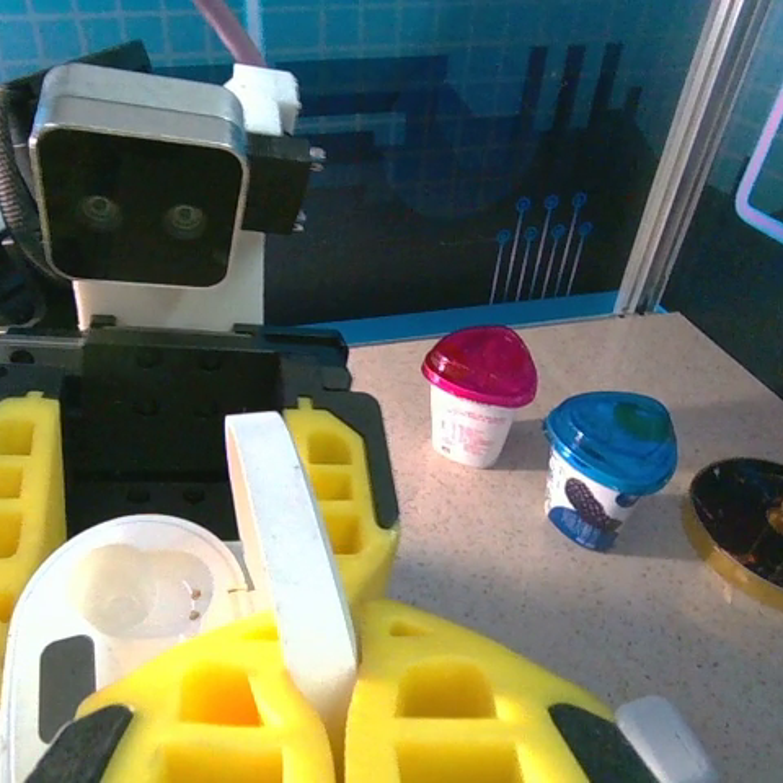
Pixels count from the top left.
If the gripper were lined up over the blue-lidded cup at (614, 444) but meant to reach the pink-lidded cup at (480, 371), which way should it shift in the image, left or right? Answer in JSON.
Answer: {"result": "left"}
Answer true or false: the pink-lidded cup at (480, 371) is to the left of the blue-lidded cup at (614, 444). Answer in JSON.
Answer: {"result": "true"}
